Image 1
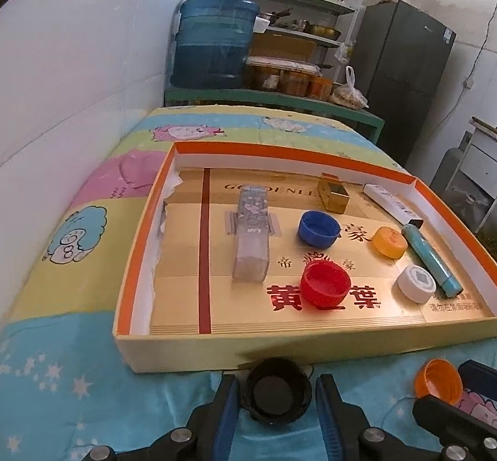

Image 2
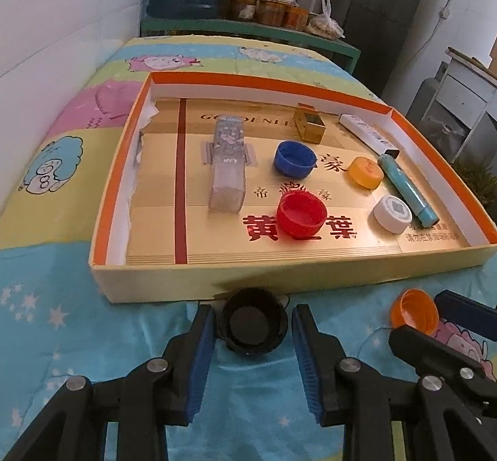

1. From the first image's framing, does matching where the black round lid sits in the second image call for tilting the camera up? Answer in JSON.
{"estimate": "no"}
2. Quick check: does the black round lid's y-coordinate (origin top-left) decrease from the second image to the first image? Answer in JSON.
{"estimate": "no"}
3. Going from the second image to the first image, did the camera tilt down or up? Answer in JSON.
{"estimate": "up"}
